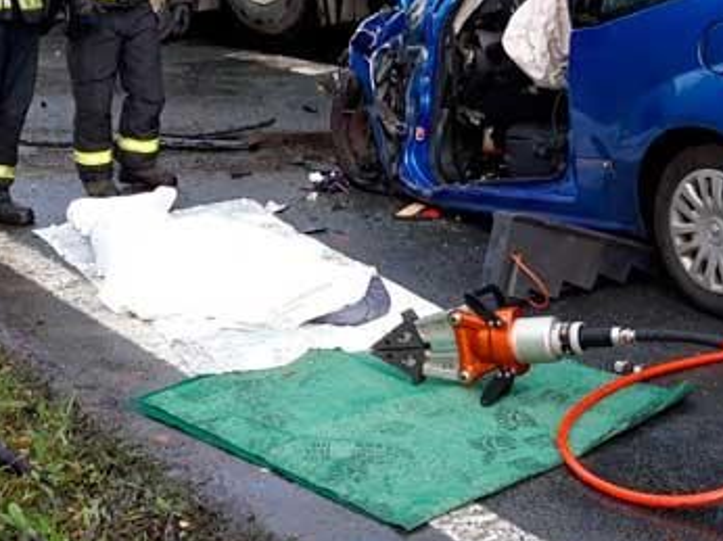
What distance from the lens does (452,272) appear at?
5.71 meters

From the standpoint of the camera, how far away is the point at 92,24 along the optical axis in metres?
6.89

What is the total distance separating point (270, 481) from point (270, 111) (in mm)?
5107

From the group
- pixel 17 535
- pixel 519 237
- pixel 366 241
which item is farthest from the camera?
pixel 366 241

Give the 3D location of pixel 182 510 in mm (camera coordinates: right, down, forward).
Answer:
(-450, 603, 3832)

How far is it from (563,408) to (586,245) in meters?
1.05

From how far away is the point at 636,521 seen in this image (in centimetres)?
374

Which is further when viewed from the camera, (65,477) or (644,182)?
(644,182)

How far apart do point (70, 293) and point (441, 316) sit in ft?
5.33

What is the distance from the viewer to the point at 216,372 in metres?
4.77

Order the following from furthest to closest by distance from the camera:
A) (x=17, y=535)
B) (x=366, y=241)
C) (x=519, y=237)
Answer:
(x=366, y=241) → (x=519, y=237) → (x=17, y=535)

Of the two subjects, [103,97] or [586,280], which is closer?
[586,280]

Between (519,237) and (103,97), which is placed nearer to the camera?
(519,237)

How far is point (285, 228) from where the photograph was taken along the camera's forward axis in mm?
6028

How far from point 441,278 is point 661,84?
3.83 feet

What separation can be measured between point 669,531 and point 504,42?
2.54m

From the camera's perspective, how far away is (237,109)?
904 cm

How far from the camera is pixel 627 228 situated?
17.4 ft

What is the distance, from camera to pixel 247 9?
11208mm

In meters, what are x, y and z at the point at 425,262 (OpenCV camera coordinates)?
(0.25, -0.03, 5.84)

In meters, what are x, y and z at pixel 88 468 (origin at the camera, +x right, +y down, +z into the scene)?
(-0.72, 0.52, 4.01)

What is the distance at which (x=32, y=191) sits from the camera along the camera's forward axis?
23.7 ft

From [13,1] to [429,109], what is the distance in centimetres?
179
